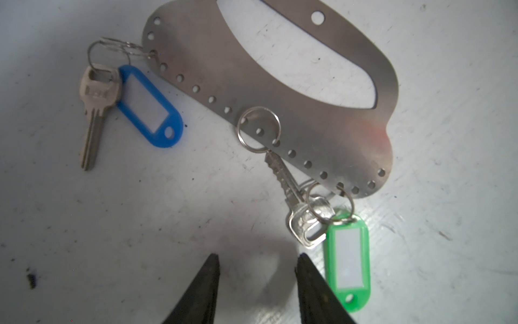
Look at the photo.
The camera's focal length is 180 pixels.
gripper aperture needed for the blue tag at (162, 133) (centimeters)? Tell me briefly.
Edge to edge, the blue tag at (162, 133) spans 2.2cm.

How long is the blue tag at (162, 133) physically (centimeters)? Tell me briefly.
The span of the blue tag at (162, 133) along its longest direction is 4.4cm.

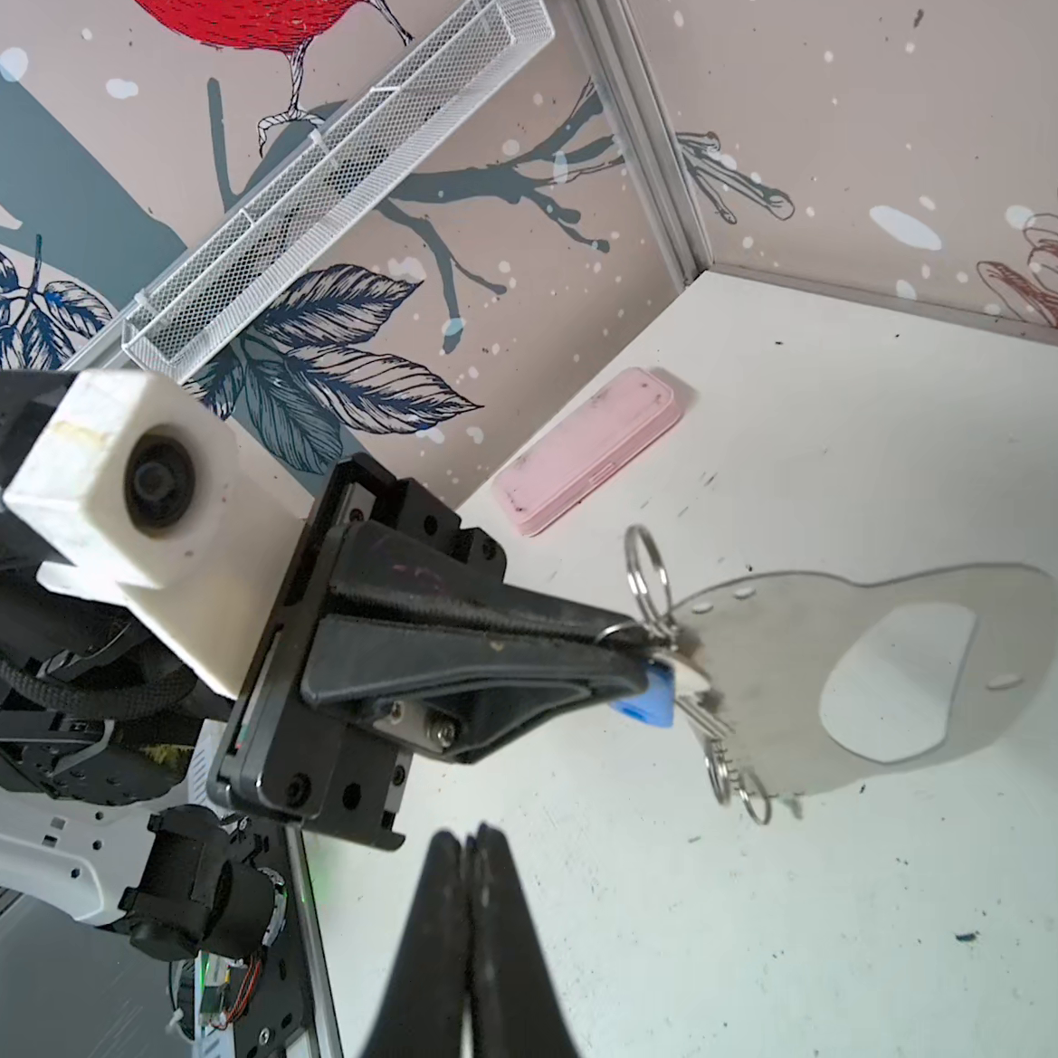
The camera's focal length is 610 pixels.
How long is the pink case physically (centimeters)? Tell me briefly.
The span of the pink case along its longest direction is 20.2cm.

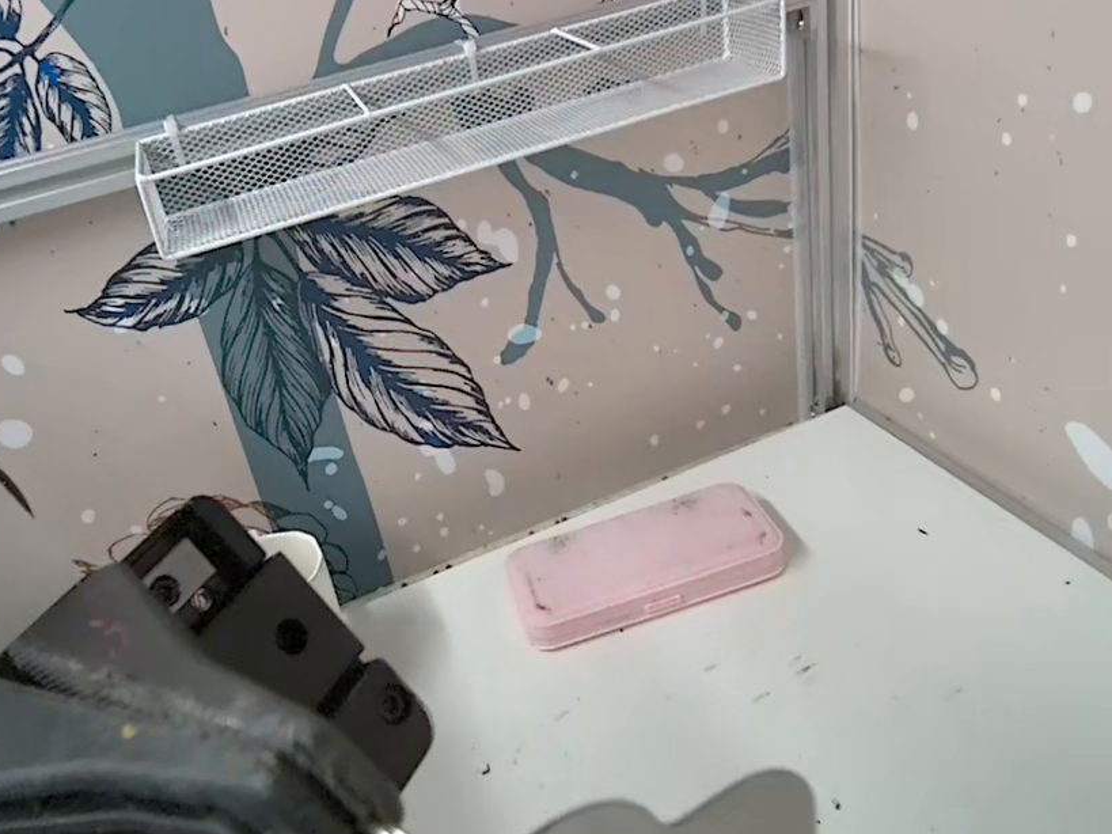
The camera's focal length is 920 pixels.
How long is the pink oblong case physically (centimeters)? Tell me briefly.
The span of the pink oblong case along its longest direction is 20.6cm.

